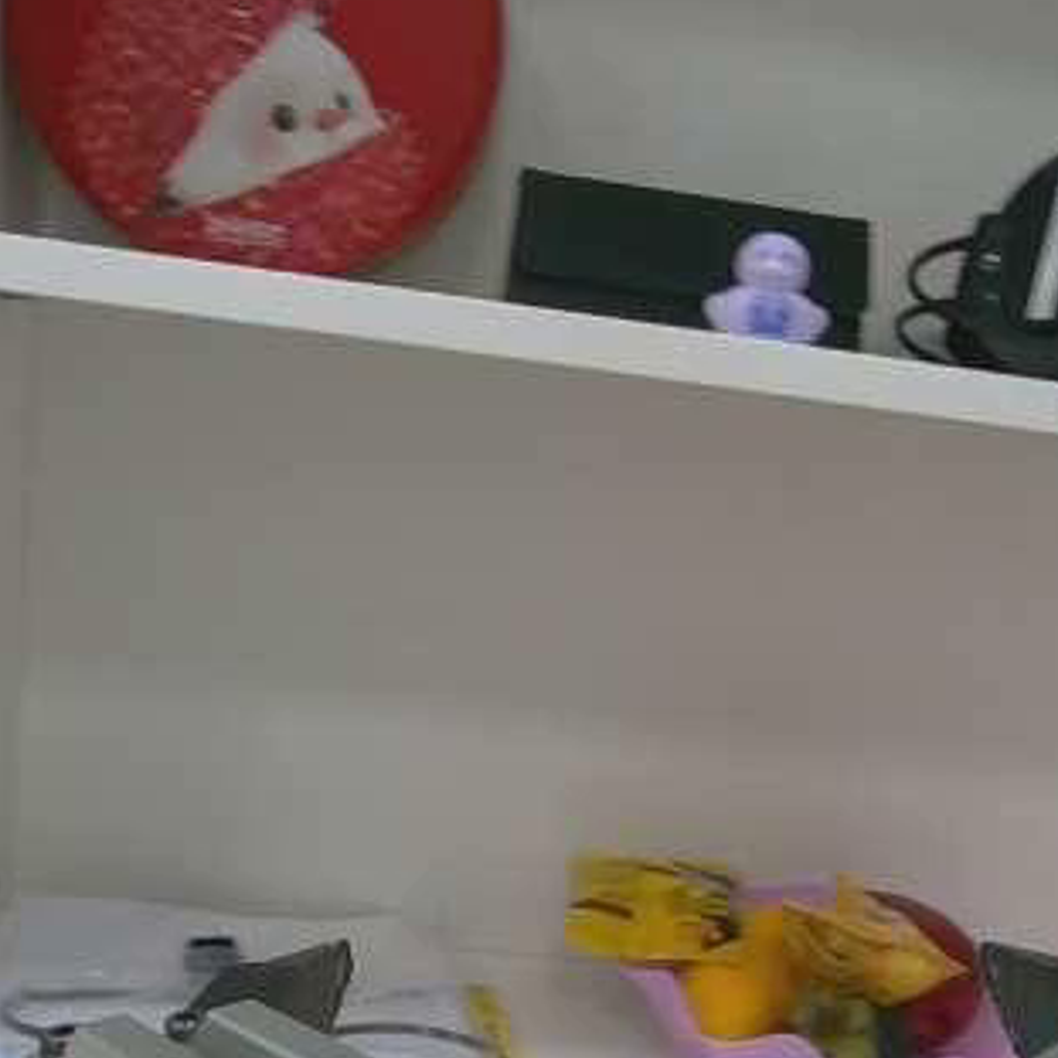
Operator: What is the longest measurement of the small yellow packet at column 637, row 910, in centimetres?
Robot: 8 centimetres
